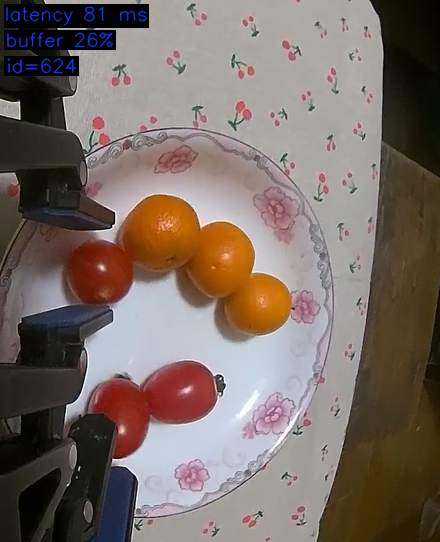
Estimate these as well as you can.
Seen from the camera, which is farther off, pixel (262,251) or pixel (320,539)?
pixel (320,539)
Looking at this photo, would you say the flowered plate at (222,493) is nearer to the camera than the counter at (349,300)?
Yep
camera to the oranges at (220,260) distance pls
Depth: 19.9cm.
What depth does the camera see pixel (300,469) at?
29.3cm or so.
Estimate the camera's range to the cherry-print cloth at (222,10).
Its depth is about 22.2cm.
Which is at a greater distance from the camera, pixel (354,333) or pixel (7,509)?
Pixel (354,333) lies farther out.
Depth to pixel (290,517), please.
29.2cm, roughly.
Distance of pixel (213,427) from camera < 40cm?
Yep
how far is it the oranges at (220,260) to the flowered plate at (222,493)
Around 12.5cm.
